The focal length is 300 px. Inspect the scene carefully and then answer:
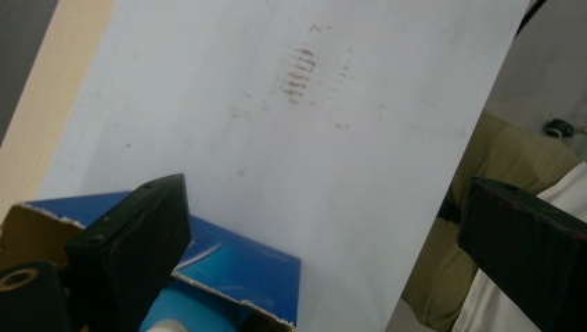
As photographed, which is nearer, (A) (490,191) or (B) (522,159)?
(A) (490,191)

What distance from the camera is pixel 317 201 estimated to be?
1.317 ft

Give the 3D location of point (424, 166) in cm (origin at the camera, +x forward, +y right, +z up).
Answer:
(40.0, 17.7, -0.1)

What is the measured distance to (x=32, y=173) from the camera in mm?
412

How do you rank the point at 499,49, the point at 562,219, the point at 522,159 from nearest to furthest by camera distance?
the point at 562,219
the point at 499,49
the point at 522,159

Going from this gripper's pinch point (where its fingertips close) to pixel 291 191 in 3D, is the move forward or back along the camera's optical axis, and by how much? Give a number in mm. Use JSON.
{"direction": "forward", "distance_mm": 290}

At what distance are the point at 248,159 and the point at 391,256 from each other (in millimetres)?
231

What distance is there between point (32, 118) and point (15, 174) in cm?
8.2

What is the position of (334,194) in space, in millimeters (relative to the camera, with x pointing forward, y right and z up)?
(401, 56, -38)

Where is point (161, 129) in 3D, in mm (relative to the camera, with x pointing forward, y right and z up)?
(407, -178, 50)

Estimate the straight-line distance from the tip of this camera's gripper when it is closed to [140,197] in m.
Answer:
0.061

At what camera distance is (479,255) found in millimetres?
86

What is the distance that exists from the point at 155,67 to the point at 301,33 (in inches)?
7.99

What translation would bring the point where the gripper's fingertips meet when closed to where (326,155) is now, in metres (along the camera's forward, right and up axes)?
(0.289, 0.034, 0.021)

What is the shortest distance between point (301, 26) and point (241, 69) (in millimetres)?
99

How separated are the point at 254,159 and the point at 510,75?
102.9 centimetres

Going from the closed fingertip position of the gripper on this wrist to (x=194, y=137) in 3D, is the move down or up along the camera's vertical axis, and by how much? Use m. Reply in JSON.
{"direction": "up", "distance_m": 0.045}

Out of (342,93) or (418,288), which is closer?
(342,93)

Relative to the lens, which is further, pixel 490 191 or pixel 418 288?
pixel 418 288

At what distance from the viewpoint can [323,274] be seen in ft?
1.316

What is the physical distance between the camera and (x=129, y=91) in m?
0.408

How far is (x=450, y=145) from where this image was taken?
399 mm

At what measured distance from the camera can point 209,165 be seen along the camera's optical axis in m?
0.405

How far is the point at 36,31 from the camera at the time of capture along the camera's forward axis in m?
0.741

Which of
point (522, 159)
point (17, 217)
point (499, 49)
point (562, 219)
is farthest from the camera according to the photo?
point (522, 159)

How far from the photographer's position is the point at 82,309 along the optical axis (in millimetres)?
62

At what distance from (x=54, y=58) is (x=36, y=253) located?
275 mm
